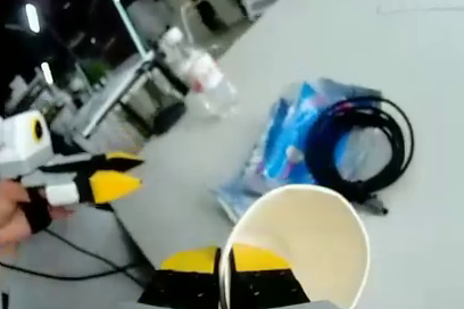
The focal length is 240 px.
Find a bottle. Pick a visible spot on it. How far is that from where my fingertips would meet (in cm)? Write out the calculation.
Where the fingertips would meet: pixel (236, 235), depth ≈ 12.8 cm
Bottle: pixel (193, 64), depth ≈ 36.7 cm
Forward = object depth − fingertip depth = 36.7 − 12.8 = 23.9 cm
Right of the fingertips ≈ -4.6 cm
Down from the fingertips ≈ -17.0 cm
Straight-line distance = √(forward² + right² + down²) = √(23.9² + (-4.6)² + (-17.0)²) = 29.7 cm
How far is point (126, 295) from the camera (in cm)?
26.3
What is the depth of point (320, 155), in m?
0.219
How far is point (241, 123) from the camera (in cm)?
38.6
